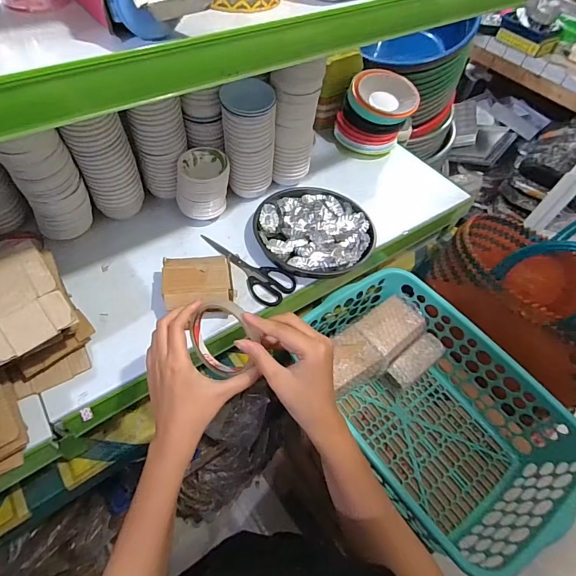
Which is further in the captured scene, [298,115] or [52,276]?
[298,115]

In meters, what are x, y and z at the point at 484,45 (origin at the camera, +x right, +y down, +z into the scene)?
(0.964, -1.214, 1.951)

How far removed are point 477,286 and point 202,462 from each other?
77.9 cm

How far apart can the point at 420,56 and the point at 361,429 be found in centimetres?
101.7

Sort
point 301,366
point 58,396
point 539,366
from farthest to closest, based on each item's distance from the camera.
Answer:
point 539,366 → point 58,396 → point 301,366

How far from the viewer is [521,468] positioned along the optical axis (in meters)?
0.717

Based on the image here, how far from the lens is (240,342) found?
37.6 centimetres

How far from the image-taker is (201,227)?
692 millimetres

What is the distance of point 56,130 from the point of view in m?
0.505

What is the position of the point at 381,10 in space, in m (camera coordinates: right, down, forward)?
(0.109, -0.332, 0.454)

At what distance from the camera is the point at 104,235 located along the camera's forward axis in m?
0.640

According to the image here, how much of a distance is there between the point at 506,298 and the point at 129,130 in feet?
2.343

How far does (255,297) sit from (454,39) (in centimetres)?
93.8

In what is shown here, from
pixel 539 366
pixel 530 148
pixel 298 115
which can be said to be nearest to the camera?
pixel 298 115

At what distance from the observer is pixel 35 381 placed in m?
0.481

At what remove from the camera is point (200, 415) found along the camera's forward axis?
373 mm

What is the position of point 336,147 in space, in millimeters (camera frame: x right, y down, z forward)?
(109, -333, 894)

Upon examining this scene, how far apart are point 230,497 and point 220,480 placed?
0.301 ft

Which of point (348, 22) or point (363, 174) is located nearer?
point (348, 22)

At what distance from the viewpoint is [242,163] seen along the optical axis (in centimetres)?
67.4

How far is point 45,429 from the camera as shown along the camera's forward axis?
453mm

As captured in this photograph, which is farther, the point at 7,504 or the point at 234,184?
the point at 234,184

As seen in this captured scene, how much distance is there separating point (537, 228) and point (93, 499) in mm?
1127
